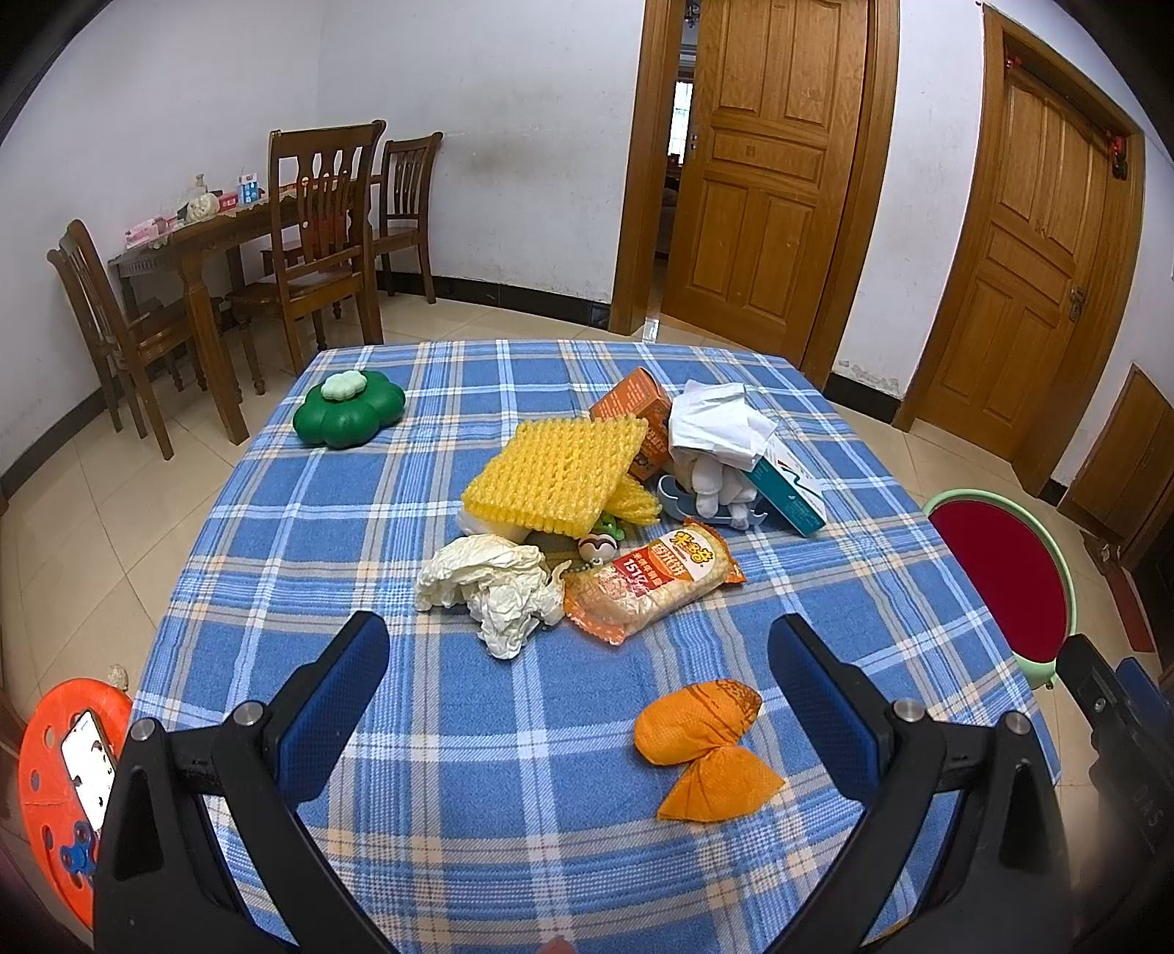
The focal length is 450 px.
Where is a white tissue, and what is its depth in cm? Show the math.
Location: (503, 581)
Edges: (424, 564), (558, 619)
Span in the image = sqrt((558 - 424)^2 + (619 - 564)^2) = 145 px
True span: about 6.9 cm
Distance from the camera = focal length * true span / span in the image = 450 * 6.9 / 145 = 21.4 cm
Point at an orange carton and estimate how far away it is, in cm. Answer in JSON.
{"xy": [637, 395], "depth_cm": 27.3}
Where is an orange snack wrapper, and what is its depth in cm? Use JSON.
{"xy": [687, 723], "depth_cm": 16.0}
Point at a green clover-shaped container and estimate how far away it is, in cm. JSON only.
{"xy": [348, 422], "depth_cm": 30.3}
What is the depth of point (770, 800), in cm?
15.0
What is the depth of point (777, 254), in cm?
166.5
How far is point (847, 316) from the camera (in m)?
1.457
